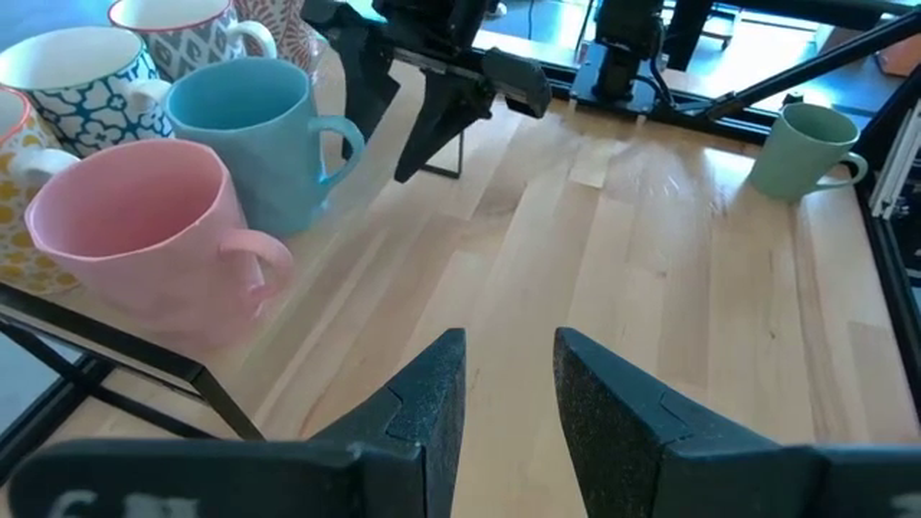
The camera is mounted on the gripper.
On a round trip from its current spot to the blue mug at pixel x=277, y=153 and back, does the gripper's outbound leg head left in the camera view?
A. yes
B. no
A

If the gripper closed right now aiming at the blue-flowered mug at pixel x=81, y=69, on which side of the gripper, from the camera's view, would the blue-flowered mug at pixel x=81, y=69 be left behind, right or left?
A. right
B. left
B

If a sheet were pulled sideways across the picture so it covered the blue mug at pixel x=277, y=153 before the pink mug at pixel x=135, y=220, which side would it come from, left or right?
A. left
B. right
B

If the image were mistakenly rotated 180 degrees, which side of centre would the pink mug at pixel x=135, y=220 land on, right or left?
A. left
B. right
B

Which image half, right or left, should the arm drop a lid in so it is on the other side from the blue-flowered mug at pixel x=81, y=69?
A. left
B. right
B

